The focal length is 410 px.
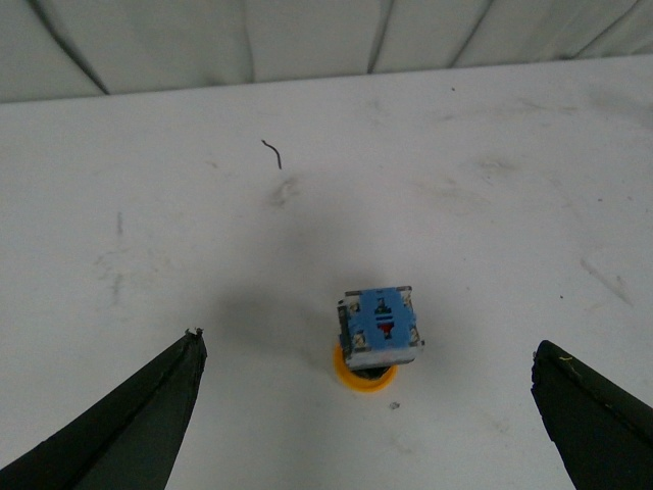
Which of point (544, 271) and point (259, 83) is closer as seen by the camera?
point (544, 271)

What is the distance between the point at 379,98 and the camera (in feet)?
1.21

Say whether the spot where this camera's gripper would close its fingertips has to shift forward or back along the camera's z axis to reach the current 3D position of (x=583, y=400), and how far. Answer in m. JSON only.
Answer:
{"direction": "back", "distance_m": 0.020}

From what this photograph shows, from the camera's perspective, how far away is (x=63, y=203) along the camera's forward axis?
0.979ft

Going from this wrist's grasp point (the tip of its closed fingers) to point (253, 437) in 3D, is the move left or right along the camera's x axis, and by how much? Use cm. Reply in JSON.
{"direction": "left", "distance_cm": 5.0}

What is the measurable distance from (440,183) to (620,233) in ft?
0.46

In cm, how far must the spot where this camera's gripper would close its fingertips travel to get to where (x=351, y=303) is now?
8.5

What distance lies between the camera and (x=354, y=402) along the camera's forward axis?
9.29 inches

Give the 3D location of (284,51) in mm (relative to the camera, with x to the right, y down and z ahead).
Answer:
(-36, -164, 334)

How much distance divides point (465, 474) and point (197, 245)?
8.59 inches

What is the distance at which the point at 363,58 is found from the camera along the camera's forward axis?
355 mm

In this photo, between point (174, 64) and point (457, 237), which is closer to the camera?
point (457, 237)

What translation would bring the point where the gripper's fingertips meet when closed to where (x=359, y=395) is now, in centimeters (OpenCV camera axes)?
(1.0, 6.3, 13.6)

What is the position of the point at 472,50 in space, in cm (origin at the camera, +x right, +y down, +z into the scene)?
(13.3, -18.4, 37.1)

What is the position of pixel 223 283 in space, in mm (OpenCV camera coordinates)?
(-69, 22, 271)

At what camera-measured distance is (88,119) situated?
34.0 centimetres

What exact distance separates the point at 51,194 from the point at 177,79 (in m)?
0.14

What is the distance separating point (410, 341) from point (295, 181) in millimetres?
179

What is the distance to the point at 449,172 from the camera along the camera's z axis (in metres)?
0.33

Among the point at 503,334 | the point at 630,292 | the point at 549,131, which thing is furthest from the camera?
the point at 549,131

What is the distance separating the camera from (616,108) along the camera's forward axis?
37.8 cm

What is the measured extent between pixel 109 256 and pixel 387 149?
0.23 m

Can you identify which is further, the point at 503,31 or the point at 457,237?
the point at 503,31

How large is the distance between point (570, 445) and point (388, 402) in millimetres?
159

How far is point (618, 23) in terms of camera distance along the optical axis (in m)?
0.37

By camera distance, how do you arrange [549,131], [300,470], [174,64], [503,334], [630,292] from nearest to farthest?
[300,470]
[503,334]
[630,292]
[174,64]
[549,131]

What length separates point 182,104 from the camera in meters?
0.35
